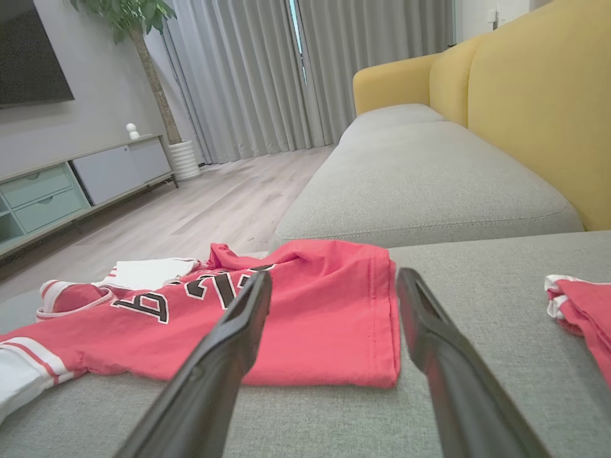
<question>If I drew a straight line from point (325, 91) to point (295, 114), how long would it be? [m]</question>
<answer>0.40 m</answer>
<question>Please estimate how far point (398, 42) lies from point (240, 418). [m]</question>
<answer>3.65 m</answer>
<question>Point (240, 418) and point (128, 90): which one is nearer to the camera?</question>
<answer>point (240, 418)</answer>
<question>Which lies at a shorter distance from the camera: point (295, 114) or point (544, 169)?</question>
<answer>point (544, 169)</answer>
<question>Which would the camera see as farther away: point (398, 42) or point (503, 116)?</question>
<answer>point (398, 42)</answer>
<question>Find out if point (325, 91) is farther than 2 m from the camera
(yes/no)</question>
<answer>yes</answer>
<question>what is distance between point (544, 169) and point (503, 116)
[m]</question>
<answer>0.34 m</answer>
